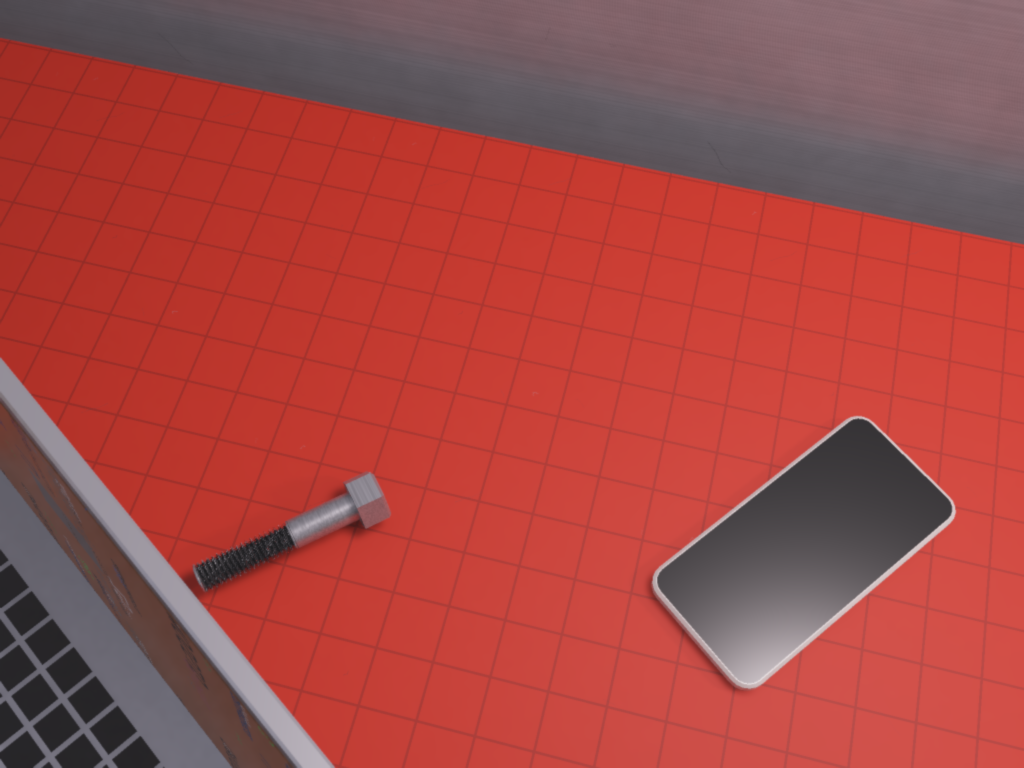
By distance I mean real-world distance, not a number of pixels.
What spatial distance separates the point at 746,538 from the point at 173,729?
29.6cm

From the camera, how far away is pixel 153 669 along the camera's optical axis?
56.2 cm

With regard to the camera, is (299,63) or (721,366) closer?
(721,366)

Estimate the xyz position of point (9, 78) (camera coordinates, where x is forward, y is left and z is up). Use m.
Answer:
(0.747, 0.322, 0.196)

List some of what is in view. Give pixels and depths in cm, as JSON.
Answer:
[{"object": "phone", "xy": [801, 551], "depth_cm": 59.4}]

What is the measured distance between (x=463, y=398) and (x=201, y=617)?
0.989 feet

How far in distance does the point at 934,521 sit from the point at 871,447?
1.95 inches

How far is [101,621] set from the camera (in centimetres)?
57.3

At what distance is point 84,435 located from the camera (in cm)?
63.2

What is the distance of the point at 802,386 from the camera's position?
0.646 m

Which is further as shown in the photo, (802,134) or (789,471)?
(802,134)

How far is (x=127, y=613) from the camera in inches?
19.39

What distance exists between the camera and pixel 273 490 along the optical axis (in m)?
0.617

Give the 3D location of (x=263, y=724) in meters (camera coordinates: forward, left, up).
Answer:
(0.341, 0.073, -0.100)

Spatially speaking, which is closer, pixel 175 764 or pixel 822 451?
pixel 175 764

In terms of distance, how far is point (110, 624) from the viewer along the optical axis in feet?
1.877

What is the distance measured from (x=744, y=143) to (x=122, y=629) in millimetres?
468

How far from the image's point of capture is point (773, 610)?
58.0 cm
